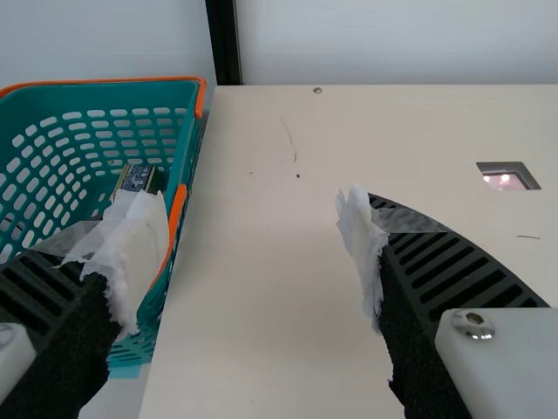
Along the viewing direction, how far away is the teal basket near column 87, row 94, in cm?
50.6 centimetres.

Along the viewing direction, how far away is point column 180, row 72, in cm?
60.9 centimetres.

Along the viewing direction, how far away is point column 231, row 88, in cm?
56.2 centimetres.

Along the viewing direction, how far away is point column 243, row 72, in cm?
61.2 centimetres.

